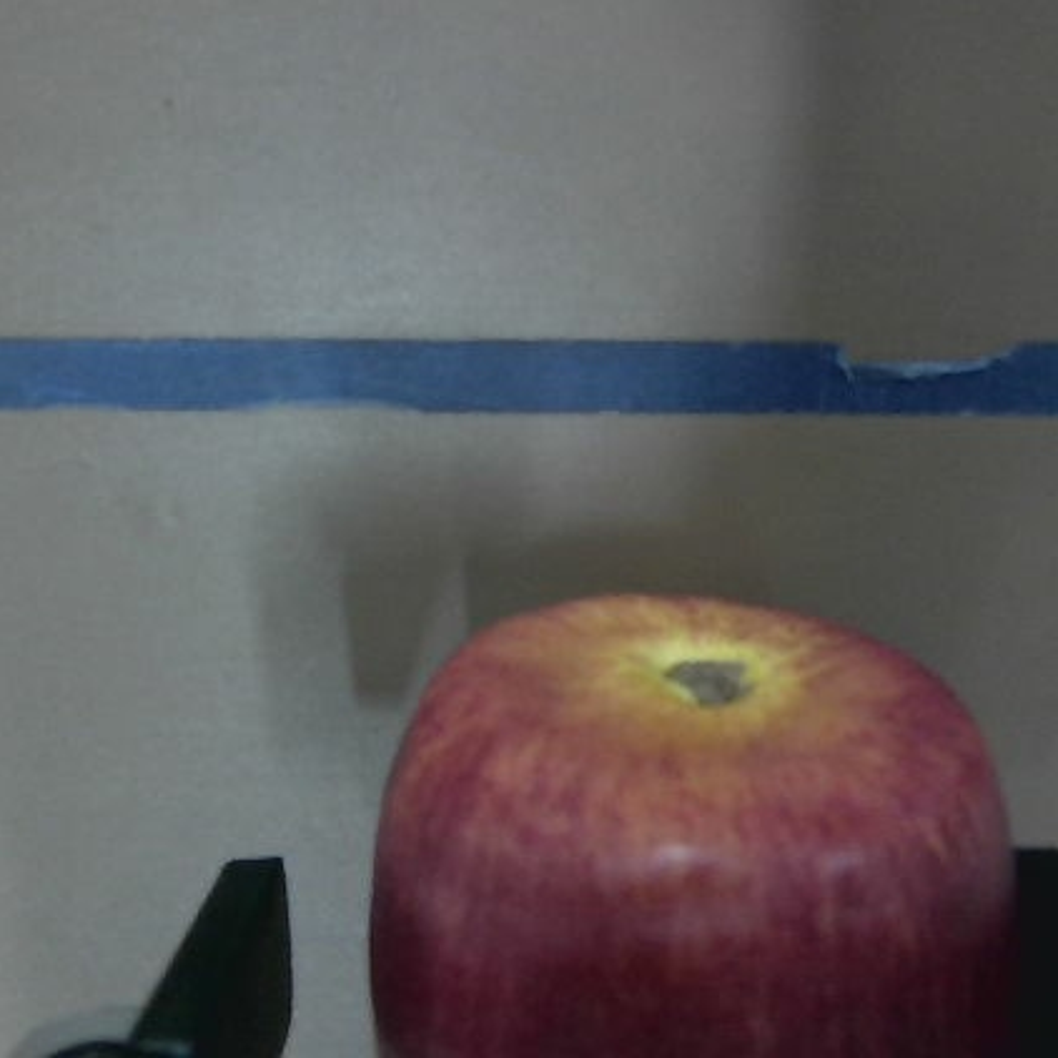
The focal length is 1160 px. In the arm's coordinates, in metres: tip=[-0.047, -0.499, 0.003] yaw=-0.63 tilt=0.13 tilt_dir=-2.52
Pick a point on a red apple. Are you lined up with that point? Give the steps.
Red apple: at (685, 826)
Spot straight below the gripper: (632, 817)
Error right in the image: about 0.003 m
Error up in the image: about 0.035 m
Image right, in the arm's axes = (cos(yaw), sin(yaw)) = (cos(-0.63), sin(-0.63)) = (0.808, -0.589)
Image up, in the arm's axes = (-sin(yaw), cos(yaw)) = (0.589, 0.808)
Move = error right * image right + error up * image up = 0.003 * (0.808, -0.589) + 0.035 * (0.589, 0.808) = (0.023, 0.027) m
Goal = tip + move = (-0.047, -0.499) + (0.023, 0.027) = (-0.024, -0.472) m
Length of the move = sqrt(0.023^2 + 0.027^2) = 0.035 m
Lined up (within 0.02 m)? 0.035 >= 0.02, so no
